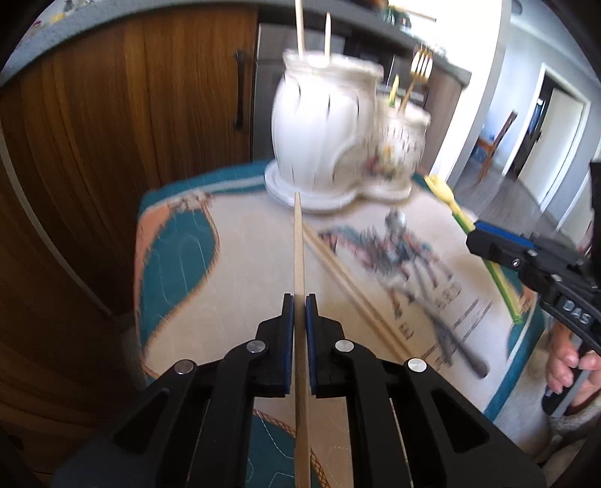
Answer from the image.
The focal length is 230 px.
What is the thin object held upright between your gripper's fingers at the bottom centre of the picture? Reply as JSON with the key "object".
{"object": "wooden chopstick"}
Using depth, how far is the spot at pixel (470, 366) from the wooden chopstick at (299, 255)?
~18.2 cm
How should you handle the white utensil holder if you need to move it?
Grip it gently and keep it upright, since it looks breakable and has utensils standing in it.
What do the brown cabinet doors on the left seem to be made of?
Wood, or a wood-grain finish
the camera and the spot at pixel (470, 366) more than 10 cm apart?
yes
